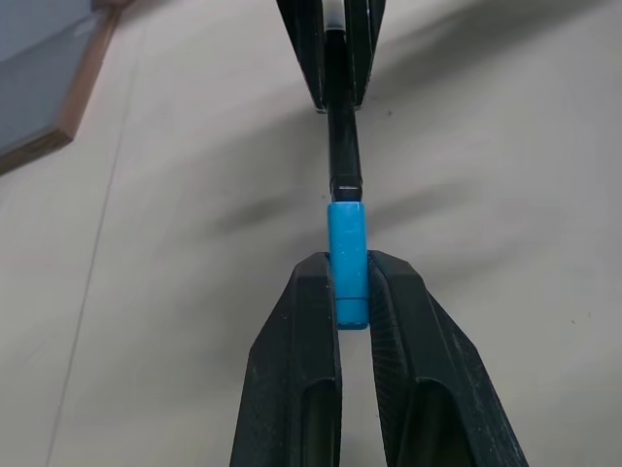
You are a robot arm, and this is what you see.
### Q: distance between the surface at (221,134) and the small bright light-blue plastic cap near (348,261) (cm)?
21.0

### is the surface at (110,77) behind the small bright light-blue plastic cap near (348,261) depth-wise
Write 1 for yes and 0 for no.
1

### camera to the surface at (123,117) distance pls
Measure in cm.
35.6

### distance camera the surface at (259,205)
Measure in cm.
22.0

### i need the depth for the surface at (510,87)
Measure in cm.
20.0

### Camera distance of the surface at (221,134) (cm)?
27.5

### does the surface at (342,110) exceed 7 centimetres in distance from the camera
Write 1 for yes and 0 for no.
1

